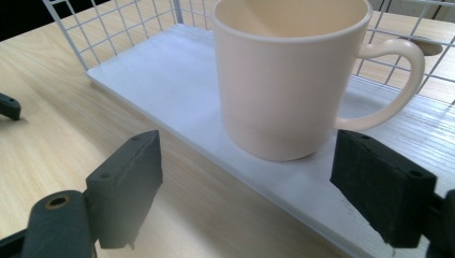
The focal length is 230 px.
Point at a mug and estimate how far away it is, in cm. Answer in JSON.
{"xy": [284, 75], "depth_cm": 11.3}
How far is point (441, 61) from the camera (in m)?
0.255
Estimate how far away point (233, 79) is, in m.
0.130
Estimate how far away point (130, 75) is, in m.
0.259
